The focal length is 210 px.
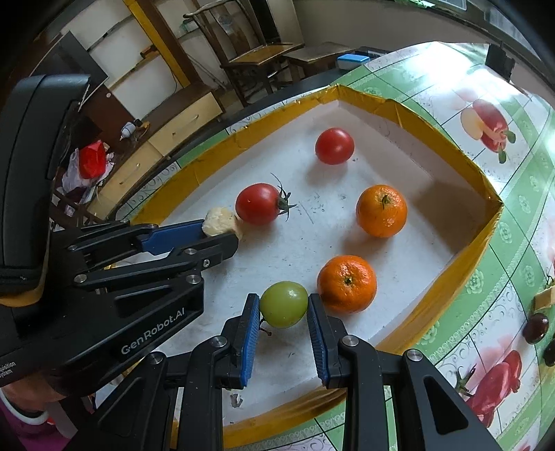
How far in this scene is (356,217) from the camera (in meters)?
0.139

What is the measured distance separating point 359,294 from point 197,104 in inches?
64.99

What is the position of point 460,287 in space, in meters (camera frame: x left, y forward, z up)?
(-0.095, 0.081, -0.022)

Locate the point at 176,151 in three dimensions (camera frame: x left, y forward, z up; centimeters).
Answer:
(82.4, 144.5, 75.9)

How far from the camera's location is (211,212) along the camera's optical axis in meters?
0.157

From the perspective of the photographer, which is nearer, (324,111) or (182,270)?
(182,270)

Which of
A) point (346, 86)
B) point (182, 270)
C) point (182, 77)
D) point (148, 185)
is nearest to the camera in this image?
point (182, 270)

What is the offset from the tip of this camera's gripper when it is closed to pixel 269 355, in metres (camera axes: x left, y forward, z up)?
(0.008, 0.005, -0.039)

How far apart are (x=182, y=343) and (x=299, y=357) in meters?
0.098

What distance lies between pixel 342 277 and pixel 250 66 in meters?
1.345

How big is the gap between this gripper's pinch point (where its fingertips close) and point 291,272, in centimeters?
3.0

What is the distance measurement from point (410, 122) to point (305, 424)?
0.241 metres

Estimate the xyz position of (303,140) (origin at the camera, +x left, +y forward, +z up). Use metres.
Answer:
(-0.023, 0.185, 0.100)

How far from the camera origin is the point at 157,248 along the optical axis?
13.1cm

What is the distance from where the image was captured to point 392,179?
0.153 metres

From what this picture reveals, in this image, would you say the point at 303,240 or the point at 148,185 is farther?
the point at 148,185

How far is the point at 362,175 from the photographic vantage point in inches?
6.32

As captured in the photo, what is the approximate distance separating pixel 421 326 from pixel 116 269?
14.7cm

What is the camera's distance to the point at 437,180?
0.139m

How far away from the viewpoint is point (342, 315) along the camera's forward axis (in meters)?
0.132

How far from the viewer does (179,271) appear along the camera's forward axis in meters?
0.097

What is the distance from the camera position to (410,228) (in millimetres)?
138

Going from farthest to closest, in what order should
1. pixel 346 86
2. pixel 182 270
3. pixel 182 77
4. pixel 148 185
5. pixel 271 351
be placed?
pixel 182 77 → pixel 148 185 → pixel 346 86 → pixel 271 351 → pixel 182 270

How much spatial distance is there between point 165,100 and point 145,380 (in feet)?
6.934

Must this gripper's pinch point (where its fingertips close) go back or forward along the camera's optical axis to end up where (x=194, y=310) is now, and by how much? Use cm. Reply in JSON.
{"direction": "back", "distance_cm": 4.4}

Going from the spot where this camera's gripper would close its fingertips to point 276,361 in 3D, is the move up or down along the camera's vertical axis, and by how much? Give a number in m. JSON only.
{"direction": "down", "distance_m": 0.043}
